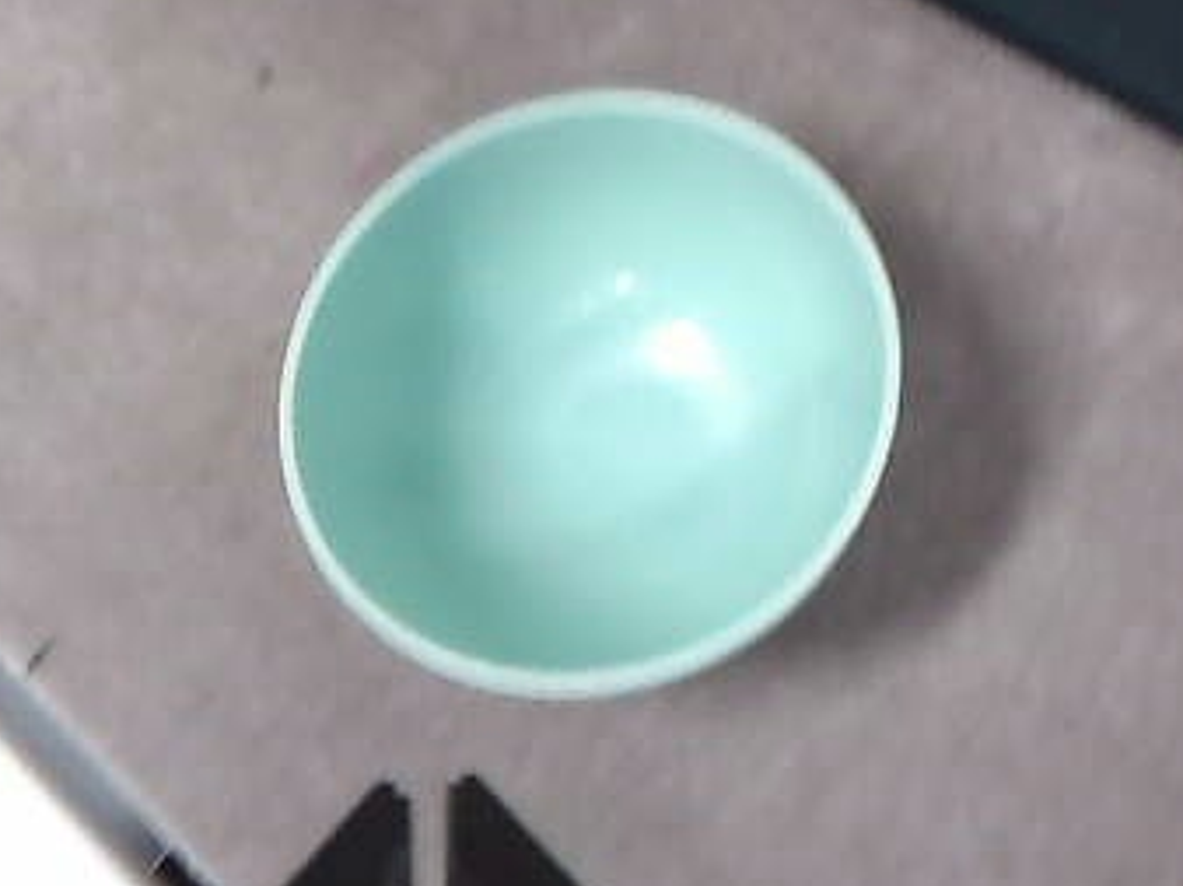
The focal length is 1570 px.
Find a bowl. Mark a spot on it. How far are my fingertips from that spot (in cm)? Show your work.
Where the fingertips would meet: pixel (432, 833), depth ≈ 12.3 cm
Bowl: pixel (589, 407), depth ≈ 35.7 cm
Forward = object depth − fingertip depth = 35.7 − 12.3 = 23.4 cm
Right of the fingertips ≈ 3.7 cm
Down from the fingertips ≈ -4.0 cm
Distance = √(forward² + right² + down²) = √(23.4² + 3.7² + (-4.0)²) = 24.0 cm
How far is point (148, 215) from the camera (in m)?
0.413
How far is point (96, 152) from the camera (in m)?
0.425
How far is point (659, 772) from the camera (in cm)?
32.7
